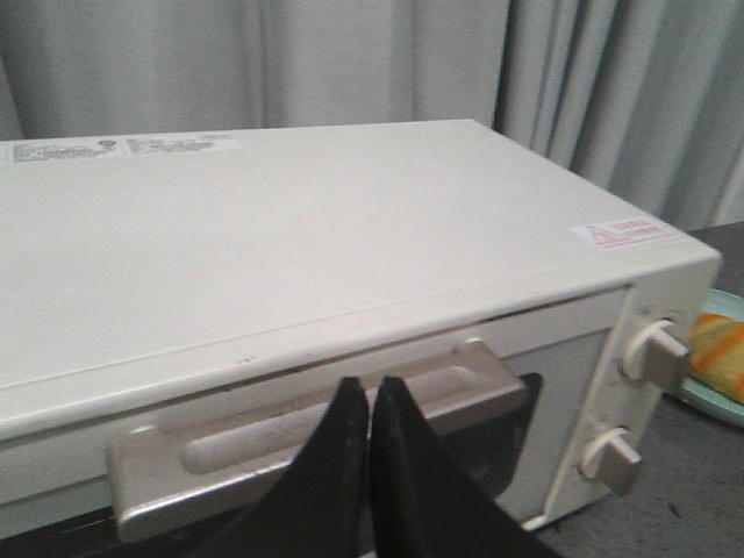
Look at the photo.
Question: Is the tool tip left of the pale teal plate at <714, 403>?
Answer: Yes.

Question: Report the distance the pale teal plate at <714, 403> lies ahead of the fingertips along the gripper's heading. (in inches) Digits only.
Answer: 11.3

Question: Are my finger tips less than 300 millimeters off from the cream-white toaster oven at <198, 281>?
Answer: Yes.

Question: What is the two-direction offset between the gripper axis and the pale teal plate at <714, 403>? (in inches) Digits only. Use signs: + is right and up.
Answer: (10.8, -7.8)

